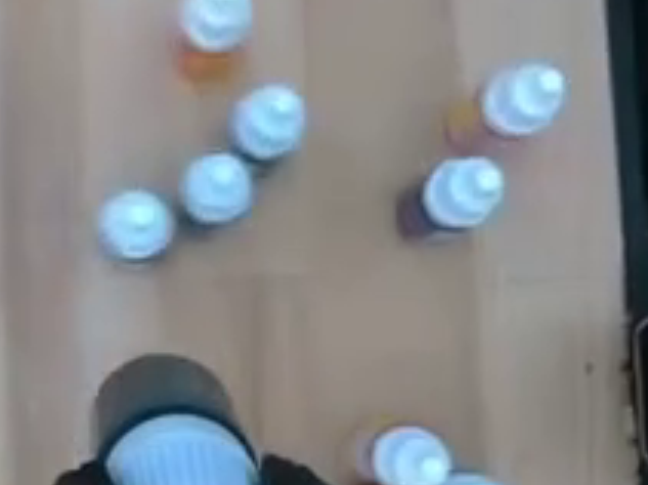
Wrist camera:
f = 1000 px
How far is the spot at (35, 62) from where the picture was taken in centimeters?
Around 29.5 cm
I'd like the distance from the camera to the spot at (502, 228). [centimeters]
Around 32.2 cm
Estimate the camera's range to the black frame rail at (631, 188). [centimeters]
Around 33.2 cm
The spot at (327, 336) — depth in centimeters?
Around 30.5 cm
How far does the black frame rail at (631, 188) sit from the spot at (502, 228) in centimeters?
Around 4.1 cm
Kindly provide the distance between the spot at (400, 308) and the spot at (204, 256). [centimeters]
Around 6.1 cm
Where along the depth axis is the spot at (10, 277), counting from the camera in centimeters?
Around 28.5 cm
